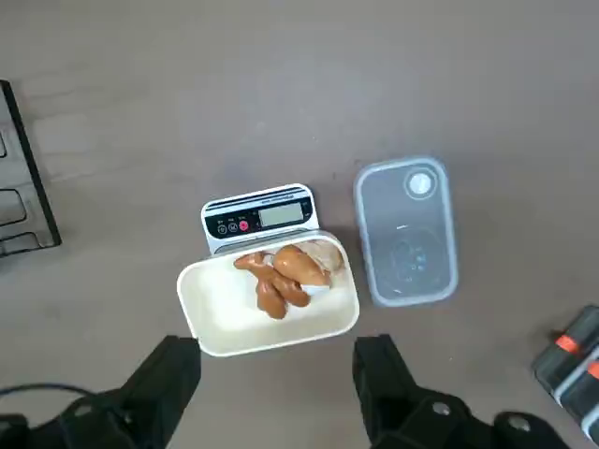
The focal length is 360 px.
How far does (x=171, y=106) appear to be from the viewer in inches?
17.95

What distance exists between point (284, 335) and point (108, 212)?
0.968ft

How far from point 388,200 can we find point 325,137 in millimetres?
112

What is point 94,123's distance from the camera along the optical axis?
47.0cm

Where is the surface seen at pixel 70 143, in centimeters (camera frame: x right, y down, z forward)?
(-30.9, -11.3, 47.9)

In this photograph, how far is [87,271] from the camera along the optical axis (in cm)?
52.0

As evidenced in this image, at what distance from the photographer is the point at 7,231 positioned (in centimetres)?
51.4

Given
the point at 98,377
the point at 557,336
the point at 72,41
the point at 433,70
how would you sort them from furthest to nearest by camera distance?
the point at 98,377, the point at 557,336, the point at 72,41, the point at 433,70

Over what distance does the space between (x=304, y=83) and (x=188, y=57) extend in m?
0.146

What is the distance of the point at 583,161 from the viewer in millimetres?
430

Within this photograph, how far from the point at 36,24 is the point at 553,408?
859 mm

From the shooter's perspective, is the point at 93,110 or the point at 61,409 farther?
the point at 61,409

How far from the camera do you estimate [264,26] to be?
42.6 centimetres

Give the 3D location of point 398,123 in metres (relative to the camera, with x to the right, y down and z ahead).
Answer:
(0.116, -0.128, 0.438)

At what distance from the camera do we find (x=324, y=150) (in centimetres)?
45.3

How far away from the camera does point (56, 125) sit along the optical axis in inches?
18.69

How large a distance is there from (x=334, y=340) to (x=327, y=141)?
274 millimetres

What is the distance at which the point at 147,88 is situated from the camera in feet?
1.489

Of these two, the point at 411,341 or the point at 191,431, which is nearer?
the point at 411,341

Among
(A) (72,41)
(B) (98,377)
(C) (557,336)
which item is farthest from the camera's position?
(B) (98,377)

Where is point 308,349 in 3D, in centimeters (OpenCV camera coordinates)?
(0.9, 17.4, 52.0)

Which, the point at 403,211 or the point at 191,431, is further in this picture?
the point at 191,431

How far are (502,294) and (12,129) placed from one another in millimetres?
688
